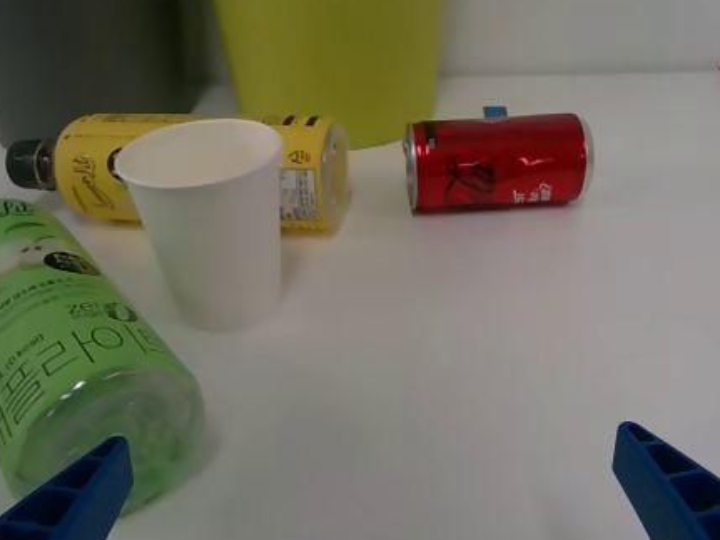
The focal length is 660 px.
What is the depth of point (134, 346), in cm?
21.1
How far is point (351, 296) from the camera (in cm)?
32.9
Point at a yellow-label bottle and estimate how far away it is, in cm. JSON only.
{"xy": [101, 164], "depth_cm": 36.8}
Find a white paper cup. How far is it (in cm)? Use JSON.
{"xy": [206, 221], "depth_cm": 26.7}
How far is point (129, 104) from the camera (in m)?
0.50
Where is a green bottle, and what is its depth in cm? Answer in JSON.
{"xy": [67, 350], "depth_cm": 20.2}
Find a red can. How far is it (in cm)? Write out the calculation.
Position in the image: (496, 164)
Opposite edges: (406, 169), (591, 157)
Size in pixels = √((591 − 406)² + (169 − 157)²) = 185 px
Actual size ≈ 10.6 cm
Depth = focal length × actual size / size in pixels = 660 × 10.6 / 185 = 37.8 cm
